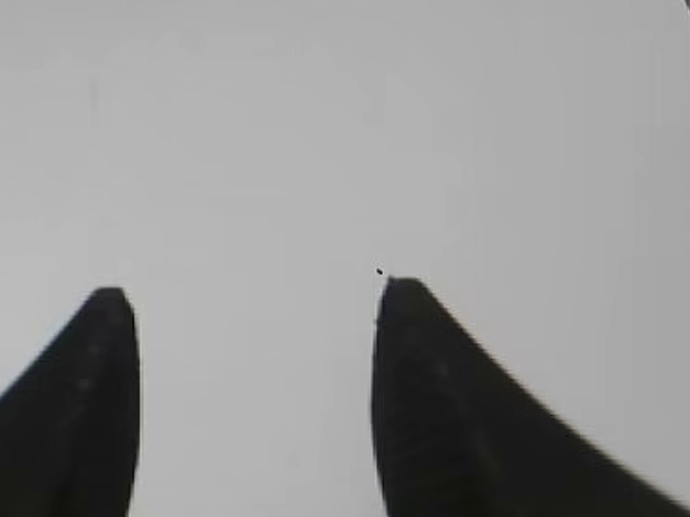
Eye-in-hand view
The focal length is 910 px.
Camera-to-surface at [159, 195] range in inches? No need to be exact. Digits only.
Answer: 16
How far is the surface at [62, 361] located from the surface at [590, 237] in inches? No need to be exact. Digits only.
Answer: 14
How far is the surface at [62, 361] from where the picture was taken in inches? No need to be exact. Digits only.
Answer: 4
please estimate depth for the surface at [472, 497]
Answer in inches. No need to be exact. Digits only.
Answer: 3
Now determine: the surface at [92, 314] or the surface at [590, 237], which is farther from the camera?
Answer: surface at [590, 237]
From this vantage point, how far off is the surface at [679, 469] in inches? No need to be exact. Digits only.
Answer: 15
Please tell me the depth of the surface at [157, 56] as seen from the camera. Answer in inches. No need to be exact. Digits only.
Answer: 18
